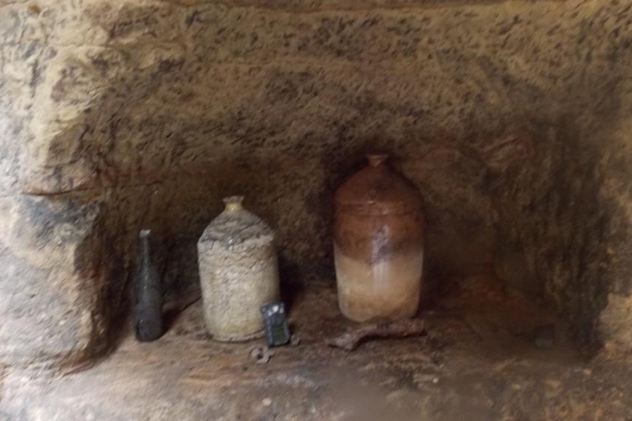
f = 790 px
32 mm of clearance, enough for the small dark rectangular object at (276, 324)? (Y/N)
N
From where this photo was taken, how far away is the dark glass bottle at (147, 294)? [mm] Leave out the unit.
1926
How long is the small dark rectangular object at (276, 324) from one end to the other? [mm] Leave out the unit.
102
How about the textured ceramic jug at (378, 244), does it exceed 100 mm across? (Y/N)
Y
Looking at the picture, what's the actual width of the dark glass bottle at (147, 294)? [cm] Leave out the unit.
6.5
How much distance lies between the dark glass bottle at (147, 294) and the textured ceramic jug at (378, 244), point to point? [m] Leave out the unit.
0.574
